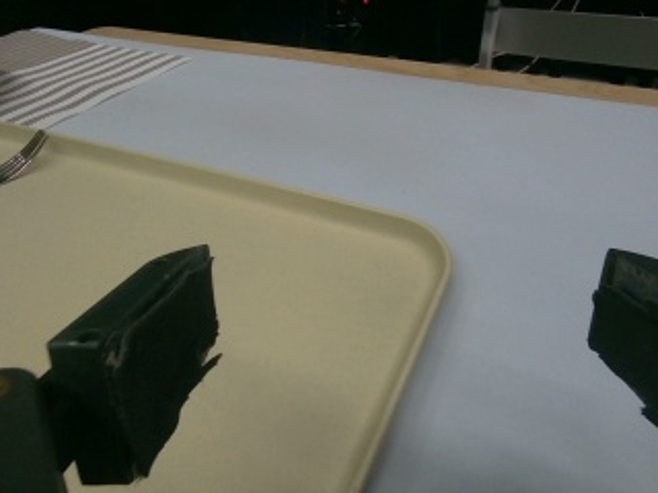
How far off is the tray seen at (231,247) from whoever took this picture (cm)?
23.4 cm
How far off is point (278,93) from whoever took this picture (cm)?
39.5 cm
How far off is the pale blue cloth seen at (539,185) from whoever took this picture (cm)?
26.2 cm
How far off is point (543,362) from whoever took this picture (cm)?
17.1 cm
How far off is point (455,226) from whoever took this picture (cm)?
23.9 cm
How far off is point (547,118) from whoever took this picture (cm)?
32.9 cm
